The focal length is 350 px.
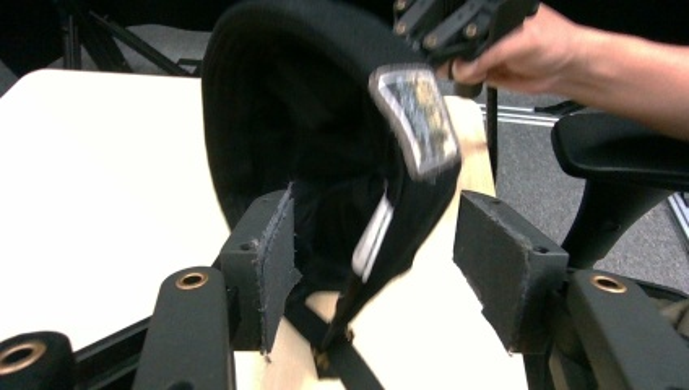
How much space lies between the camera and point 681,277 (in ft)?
3.67

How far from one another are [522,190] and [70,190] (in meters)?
1.28

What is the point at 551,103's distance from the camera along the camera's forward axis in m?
1.53

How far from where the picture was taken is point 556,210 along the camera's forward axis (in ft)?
3.93

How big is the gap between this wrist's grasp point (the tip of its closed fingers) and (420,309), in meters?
0.21

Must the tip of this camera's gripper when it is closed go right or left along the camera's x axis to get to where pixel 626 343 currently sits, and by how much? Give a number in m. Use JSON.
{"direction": "right", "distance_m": 0.033}

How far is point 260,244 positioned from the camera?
0.245 ft

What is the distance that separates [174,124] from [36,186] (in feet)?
0.49

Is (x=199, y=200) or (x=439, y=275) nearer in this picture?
(x=439, y=275)

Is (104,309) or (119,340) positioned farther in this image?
(104,309)

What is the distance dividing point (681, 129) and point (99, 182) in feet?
1.91

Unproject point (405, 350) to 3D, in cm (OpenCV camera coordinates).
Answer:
(4.9, 12.1, 27.2)

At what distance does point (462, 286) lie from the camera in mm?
303

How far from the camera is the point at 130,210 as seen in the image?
0.34m

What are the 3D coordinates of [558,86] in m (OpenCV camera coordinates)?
(0.185, -0.092, 0.300)

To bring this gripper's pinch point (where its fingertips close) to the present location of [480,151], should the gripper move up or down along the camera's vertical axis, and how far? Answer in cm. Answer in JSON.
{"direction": "up", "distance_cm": 5.4}

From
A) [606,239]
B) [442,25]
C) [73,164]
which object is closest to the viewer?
[442,25]

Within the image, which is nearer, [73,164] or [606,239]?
[73,164]

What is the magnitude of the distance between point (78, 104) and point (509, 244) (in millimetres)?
530

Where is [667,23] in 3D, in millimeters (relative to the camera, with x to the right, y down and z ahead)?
(1137, -599, 1229)

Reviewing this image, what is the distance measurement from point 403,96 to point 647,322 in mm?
89

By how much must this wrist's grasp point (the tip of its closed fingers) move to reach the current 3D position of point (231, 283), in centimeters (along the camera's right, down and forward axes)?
(-3.4, 1.2, -4.0)

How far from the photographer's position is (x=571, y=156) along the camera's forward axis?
37.2 centimetres

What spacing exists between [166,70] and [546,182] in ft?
4.85

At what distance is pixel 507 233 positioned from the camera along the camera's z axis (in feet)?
0.26

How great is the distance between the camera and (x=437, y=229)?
0.34 metres

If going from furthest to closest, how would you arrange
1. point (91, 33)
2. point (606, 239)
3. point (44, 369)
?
1. point (91, 33)
2. point (606, 239)
3. point (44, 369)
